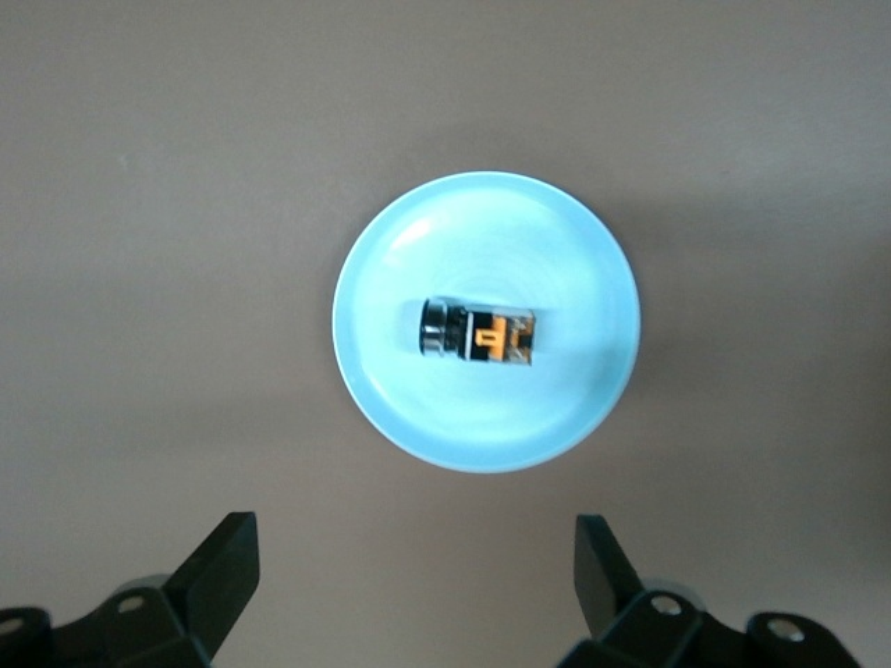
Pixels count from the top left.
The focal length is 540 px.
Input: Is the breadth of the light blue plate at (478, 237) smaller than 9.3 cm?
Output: no
